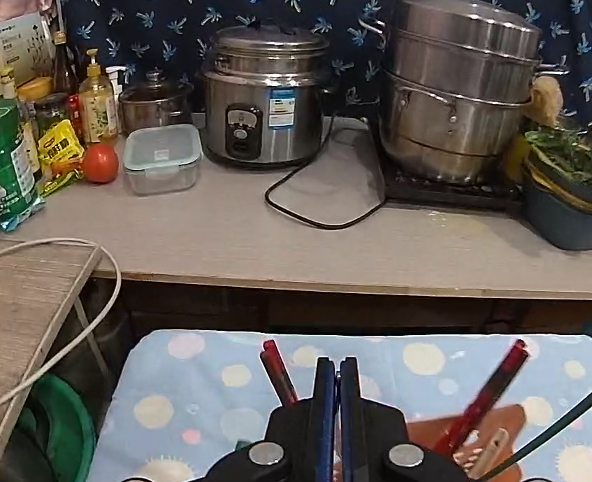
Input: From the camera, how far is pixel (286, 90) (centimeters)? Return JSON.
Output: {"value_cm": 74.8}
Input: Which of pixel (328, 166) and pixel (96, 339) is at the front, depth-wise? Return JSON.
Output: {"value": "pixel (96, 339)"}
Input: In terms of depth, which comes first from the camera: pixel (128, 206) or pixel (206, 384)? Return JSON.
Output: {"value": "pixel (206, 384)"}
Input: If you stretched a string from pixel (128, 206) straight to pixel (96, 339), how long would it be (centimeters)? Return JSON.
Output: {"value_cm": 24.5}
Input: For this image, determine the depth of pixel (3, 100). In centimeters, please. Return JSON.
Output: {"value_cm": 61.1}
